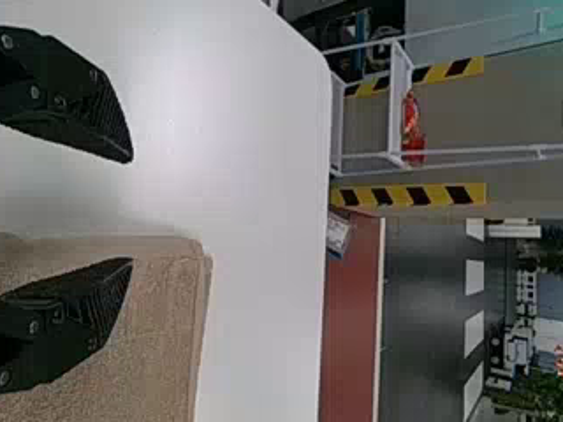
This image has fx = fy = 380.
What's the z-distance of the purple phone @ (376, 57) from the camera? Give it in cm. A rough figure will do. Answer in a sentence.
This photo doesn't show any purple phone.
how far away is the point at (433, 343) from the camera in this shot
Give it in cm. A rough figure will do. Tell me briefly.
432 cm from the camera.
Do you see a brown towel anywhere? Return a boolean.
true
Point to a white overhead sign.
The camera can't see the white overhead sign from here.
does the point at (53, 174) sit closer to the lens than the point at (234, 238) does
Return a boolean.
true
